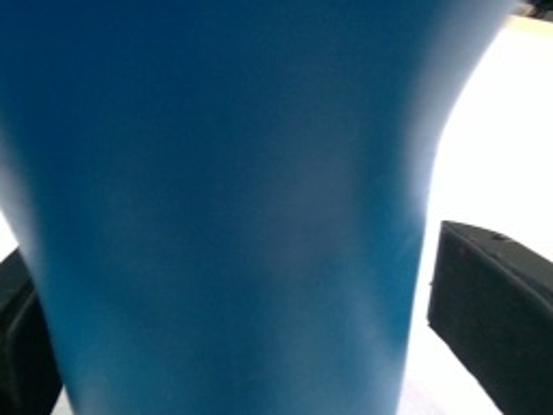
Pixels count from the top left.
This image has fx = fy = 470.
Estimate the distance that separates the point at (42,405) and the point at (491,284). -> The real-world distance between the point at (42,405) and the point at (491,284) is approximately 7.7 cm.
Checking: how far is the point at (135,331) from my camera right now? -> The camera sees the point at (135,331) at a depth of 5.4 cm.
How far back from the lens is the point at (446,394)? -> The z-distance from the camera to the point at (446,394) is 15.1 cm.
Between the point at (42,405) and the point at (454,251), which is further from where the shot was taken? -> Of the two, the point at (454,251) and the point at (42,405), the farther is the point at (454,251).
How far apart, point to point, are the point at (65,413) and the point at (454,251)? -> The estimated distance from the point at (454,251) to the point at (65,413) is 12.0 cm.
Can you tell me whether the point at (65,413) or the point at (491,284) is closer to the camera? -> In the comparison between the point at (65,413) and the point at (491,284), the closer to the camera is the point at (491,284).
Between the point at (135,331) and the point at (446,394), what's the distance? -> The Euclidean distance from the point at (135,331) to the point at (446,394) measures 12.7 cm.
